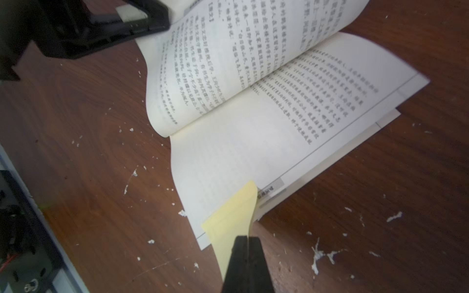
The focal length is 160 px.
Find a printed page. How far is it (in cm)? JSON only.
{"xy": [274, 131], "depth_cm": 16.7}
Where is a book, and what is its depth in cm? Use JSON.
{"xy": [271, 90], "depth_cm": 17.3}
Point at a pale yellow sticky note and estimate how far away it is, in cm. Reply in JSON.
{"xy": [228, 224], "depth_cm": 13.1}
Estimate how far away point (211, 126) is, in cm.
18.9
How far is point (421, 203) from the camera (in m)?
0.130
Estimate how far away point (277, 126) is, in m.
0.167
